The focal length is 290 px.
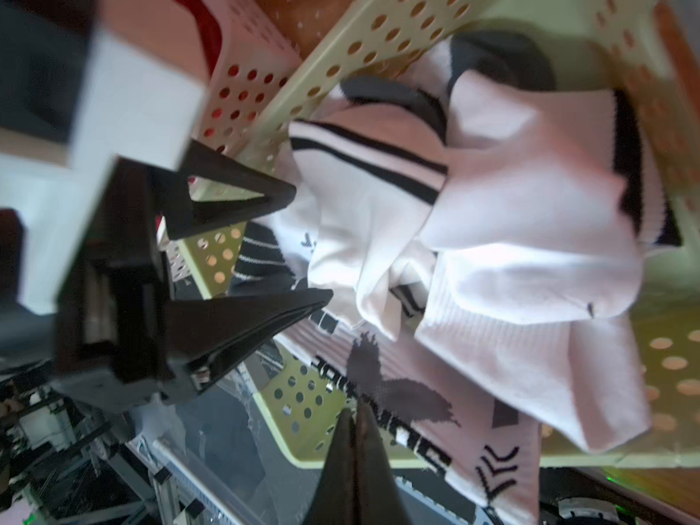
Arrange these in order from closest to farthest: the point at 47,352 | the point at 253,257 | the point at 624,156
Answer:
the point at 47,352 → the point at 624,156 → the point at 253,257

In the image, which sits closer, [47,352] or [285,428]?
[47,352]

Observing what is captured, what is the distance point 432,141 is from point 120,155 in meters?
0.118

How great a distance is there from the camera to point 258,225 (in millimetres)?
221

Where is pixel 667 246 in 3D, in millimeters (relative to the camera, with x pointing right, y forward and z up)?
(144, 129, 7)

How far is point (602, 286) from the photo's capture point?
0.120 meters

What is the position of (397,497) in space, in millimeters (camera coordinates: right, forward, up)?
(10, 63, -46)

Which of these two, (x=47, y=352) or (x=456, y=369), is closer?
(x=47, y=352)

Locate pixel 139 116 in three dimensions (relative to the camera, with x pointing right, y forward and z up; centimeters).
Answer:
(-5.0, 7.1, 3.3)

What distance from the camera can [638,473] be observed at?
0.654 feet

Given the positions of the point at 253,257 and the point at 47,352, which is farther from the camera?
the point at 253,257

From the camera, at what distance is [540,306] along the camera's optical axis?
130 mm

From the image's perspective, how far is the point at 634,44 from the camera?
4.37 inches

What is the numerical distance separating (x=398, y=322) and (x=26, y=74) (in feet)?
0.579

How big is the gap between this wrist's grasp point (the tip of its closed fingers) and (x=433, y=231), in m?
0.081

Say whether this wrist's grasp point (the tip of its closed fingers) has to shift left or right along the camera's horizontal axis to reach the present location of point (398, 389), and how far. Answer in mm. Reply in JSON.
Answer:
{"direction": "right", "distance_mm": 23}

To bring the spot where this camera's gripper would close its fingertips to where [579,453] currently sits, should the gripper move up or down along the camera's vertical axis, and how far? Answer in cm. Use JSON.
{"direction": "down", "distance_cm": 3.4}

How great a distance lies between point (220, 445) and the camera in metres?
0.500

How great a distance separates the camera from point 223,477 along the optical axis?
531 millimetres

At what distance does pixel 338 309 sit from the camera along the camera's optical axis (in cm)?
19.3

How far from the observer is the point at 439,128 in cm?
15.0

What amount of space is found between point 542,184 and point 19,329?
19.5 cm

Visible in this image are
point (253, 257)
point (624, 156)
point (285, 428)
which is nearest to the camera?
point (624, 156)

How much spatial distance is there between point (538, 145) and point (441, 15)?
82mm

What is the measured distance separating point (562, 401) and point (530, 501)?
0.039 metres

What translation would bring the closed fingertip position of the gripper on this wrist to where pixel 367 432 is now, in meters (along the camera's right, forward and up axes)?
(0.002, -0.015, 0.005)

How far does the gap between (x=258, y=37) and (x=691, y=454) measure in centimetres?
28.8
